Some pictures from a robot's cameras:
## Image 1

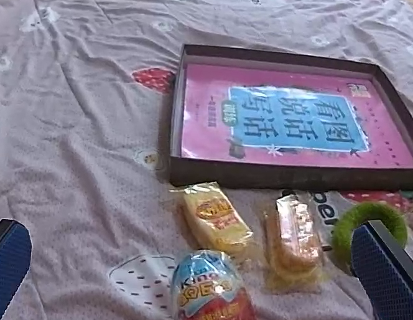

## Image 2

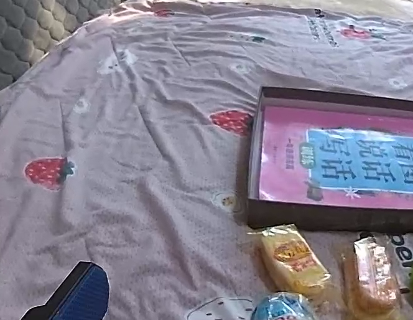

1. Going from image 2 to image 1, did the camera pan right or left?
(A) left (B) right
(B) right
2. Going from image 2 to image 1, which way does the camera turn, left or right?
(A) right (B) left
(A) right
